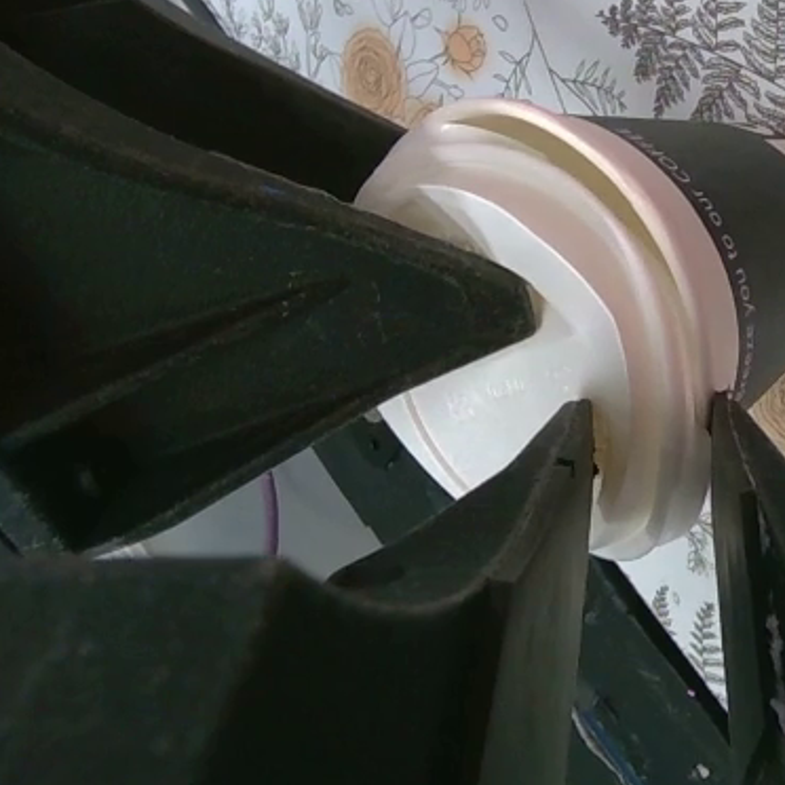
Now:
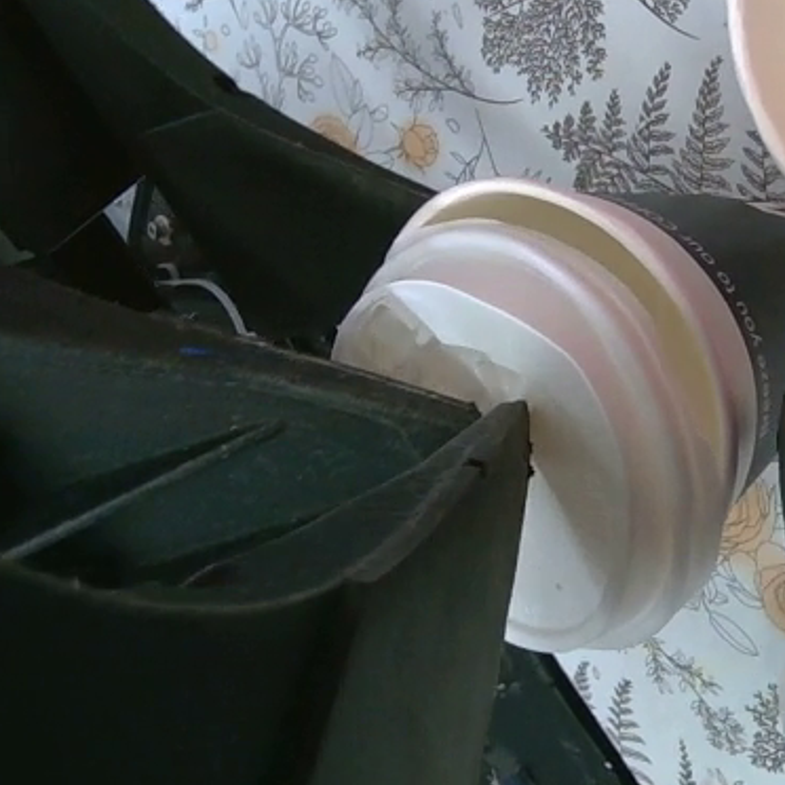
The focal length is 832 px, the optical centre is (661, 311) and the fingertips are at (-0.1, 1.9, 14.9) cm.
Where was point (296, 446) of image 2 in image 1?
[352, 308]
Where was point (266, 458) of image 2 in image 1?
[317, 324]
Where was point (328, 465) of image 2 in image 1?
[381, 330]
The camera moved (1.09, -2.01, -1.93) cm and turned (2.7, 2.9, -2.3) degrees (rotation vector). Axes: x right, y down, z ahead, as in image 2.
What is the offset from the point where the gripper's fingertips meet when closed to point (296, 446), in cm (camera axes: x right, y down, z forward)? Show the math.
Same point in image 1: (352, 308)
Lens distortion: small
Without the rotation = (352, 308) rotated by (-2.7, -2.9, 2.3) degrees = (303, 334)
Disparity in y = 334 − 446 = -112 px
Pixels from centre = 334 − 311 = 23 px
Depth = (focal length × move down − pixels from centre × move ahead) / disparity = (832 × (-2.01) − 23 × (-1.93)) / (-112) = (-1672.32 − (-44.39)) / (-112) = -1627.93 / (-112) = 14.5 cm
Right of the camera = (x − centre x) × depth / focal length = (296 − 661) × 14.5 / 832 = -6.4 cm
Down from the camera = (y − centre y) × depth / focal length = (446 − 311) × 14.5 / 832 = 2.4 cm
Offset = (right, down, depth) − fingertips = (-6.4, 2.4, 14.5) − (-0.1, 1.9, 14.9) = (-6.3, 0.5, -0.4) cm
Between the fingers? no
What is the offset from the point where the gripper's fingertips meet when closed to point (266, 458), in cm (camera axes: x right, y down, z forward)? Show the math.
Same point in image 1: (317, 324)
Lens distortion: small
Without the rotation = (317, 324) rotated by (-2.7, -2.9, 2.3) degrees = (265, 349)
Disparity in y = 349 − 458 = -109 px
Pixels from centre = 349 − 311 = 38 px
Depth = (focal length × move down − pixels from centre × move ahead) / disparity = (832 × (-2.01) − 38 × (-1.93)) / (-109) = (-1672.32 − (-73.34)) / (-109) = -1598.98 / (-109) = 14.7 cm
Right of the camera = (x − centre x) × depth / focal length = (266 − 661) × 14.7 / 832 = -7.0 cm
Down from the camera = (y − centre y) × depth / focal length = (458 − 311) × 14.7 / 832 = 2.6 cm
Offset = (right, down, depth) − fingertips = (-7.0, 2.6, 14.7) − (-0.1, 1.9, 14.9) = (-6.9, 0.7, -0.2) cm
Between the fingers? no
